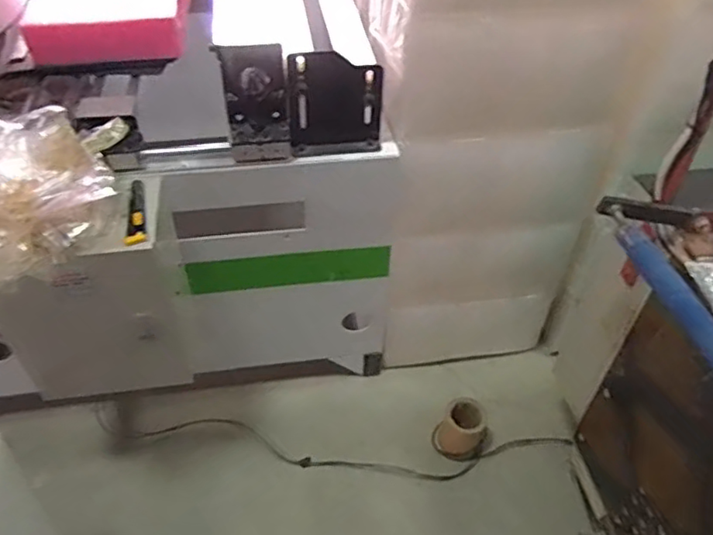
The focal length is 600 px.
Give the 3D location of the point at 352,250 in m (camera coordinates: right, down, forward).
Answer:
(-0.010, -0.039, 1.338)

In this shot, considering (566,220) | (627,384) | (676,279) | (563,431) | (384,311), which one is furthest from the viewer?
(563,431)

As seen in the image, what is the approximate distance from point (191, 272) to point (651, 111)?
982 millimetres

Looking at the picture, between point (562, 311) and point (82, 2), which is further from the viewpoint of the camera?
point (562, 311)

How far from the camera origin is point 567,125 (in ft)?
3.817

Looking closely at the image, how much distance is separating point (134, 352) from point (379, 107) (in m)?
0.689

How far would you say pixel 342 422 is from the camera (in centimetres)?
170.7

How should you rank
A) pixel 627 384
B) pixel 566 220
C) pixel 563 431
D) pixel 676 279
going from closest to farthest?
pixel 676 279 → pixel 627 384 → pixel 566 220 → pixel 563 431

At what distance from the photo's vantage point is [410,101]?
114.5 cm

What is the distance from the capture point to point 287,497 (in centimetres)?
140.0

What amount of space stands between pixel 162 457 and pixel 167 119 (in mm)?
811

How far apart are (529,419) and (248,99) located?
3.853ft

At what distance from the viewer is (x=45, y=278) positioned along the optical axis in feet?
3.130

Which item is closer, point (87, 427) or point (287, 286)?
point (287, 286)

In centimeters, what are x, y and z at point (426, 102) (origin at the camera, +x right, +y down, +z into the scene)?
(13.5, -31.8, 115.0)

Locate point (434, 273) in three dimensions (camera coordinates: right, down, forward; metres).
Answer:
(0.187, 0.014, 1.427)

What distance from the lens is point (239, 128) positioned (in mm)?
1120

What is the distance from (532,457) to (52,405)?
4.161ft

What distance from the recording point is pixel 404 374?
1.690 metres

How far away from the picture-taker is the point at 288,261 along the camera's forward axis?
1.339 m

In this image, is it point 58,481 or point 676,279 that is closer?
point 676,279

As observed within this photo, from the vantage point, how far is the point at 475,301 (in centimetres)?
154.3

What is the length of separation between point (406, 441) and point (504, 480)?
38.8 centimetres
